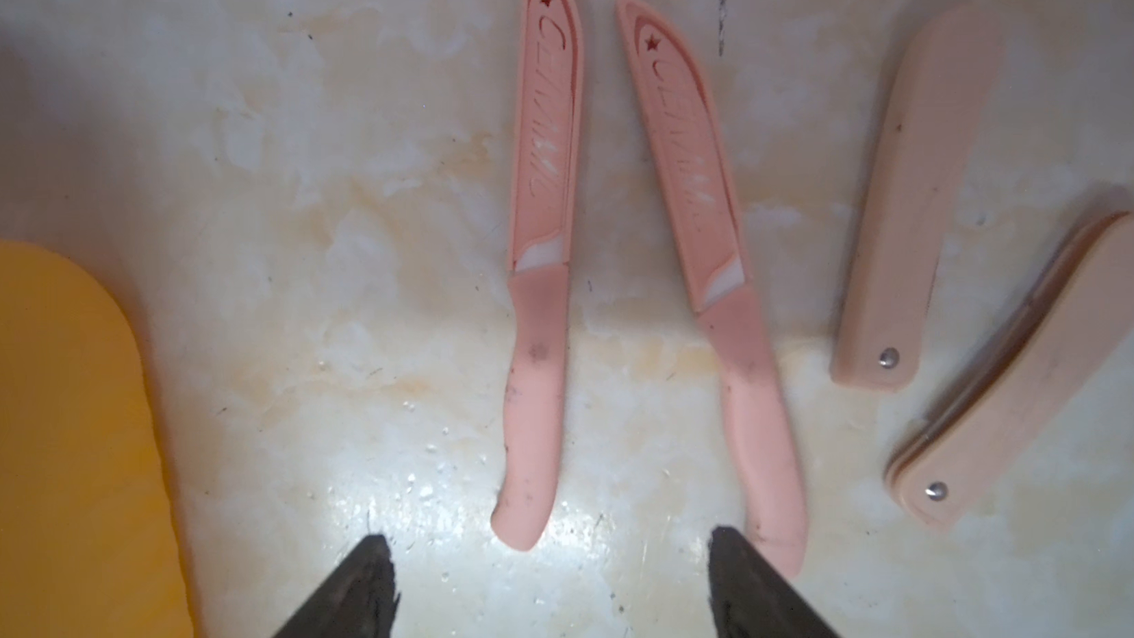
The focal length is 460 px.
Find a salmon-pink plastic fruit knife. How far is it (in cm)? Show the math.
Location: (679, 113)
Edge pixels: (652, 8), (794, 574)
Size in pixels = sqrt((794 - 652)^2 + (574 - 8)^2) = 584 px
Physical size: about 17.4 cm
Depth = focal length * physical size / size in pixels = 460 * 17.4 / 584 = 13.7 cm
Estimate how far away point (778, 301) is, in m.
0.146
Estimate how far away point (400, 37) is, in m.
0.143
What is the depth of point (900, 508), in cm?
15.1
